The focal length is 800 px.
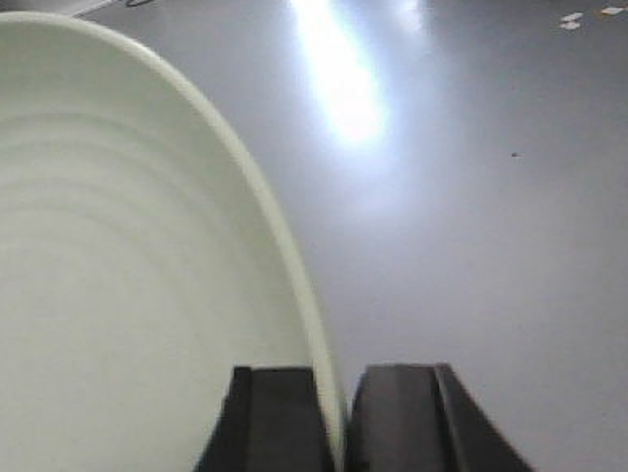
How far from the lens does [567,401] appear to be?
135.6cm

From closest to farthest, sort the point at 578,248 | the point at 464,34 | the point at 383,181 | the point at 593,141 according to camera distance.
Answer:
the point at 578,248, the point at 593,141, the point at 383,181, the point at 464,34

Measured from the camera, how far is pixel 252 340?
0.529 feet

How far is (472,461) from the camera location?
93mm

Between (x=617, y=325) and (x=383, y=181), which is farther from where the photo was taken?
(x=383, y=181)

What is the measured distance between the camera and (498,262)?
1.75 metres

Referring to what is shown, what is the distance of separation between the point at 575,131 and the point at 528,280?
659mm

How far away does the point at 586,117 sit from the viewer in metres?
2.19

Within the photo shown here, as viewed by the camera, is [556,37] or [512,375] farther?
[556,37]

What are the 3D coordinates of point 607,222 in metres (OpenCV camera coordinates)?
(0.646, -0.030, 1.748)

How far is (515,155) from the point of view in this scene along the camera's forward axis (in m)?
2.13

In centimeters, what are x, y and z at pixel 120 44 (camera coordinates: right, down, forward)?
(-4.7, -4.6, 19.3)

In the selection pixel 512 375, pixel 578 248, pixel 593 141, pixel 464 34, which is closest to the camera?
pixel 512 375

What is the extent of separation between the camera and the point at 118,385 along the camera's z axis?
7.87 inches

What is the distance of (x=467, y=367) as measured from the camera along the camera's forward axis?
4.930 feet

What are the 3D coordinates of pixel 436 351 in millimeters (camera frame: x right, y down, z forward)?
(239, 226, 1569)

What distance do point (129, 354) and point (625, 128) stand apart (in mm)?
2085

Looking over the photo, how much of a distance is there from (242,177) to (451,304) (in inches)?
61.60

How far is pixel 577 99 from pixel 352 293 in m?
0.97

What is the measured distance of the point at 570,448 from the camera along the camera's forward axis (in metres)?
1.28

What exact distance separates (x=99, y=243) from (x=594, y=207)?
1750 millimetres

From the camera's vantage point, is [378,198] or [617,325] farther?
[378,198]

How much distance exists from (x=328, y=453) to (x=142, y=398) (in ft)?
0.34
